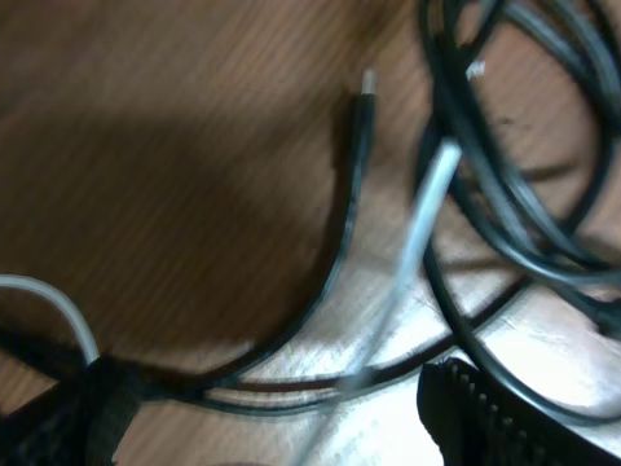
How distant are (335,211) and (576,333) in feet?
0.309

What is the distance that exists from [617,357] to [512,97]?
0.098 metres

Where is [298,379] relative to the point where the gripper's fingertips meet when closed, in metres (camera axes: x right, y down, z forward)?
(0.003, 0.015, 0.046)

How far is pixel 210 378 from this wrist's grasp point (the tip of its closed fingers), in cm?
5.1

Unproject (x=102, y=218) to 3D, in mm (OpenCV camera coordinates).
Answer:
(-66, -5, 129)

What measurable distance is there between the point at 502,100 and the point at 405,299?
73 mm

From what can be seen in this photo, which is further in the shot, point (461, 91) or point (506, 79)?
point (506, 79)

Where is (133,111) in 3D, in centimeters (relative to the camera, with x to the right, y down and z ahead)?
(-5.6, -3.8, 12.8)

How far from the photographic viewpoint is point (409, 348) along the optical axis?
0.144 metres

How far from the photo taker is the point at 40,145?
0.412ft

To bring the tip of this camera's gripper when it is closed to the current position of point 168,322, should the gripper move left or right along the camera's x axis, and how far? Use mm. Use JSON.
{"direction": "left", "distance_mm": 39}

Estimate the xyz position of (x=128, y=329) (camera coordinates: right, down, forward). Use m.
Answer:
(-0.059, 0.031, 0.133)

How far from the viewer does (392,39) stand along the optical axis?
0.136 m

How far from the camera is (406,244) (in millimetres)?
141

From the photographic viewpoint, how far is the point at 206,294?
13.5cm

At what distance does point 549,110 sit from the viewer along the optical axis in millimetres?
143

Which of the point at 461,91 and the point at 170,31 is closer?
the point at 461,91

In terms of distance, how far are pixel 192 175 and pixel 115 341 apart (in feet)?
0.195

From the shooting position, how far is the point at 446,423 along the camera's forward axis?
93 millimetres

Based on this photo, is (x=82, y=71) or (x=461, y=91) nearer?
(x=461, y=91)

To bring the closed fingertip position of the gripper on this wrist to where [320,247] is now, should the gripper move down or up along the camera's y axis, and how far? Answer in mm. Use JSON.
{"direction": "up", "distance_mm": 29}

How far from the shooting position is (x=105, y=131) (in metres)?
0.128

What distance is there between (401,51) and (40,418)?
135 mm

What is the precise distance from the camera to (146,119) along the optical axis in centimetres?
12.9

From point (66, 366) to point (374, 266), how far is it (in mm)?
106
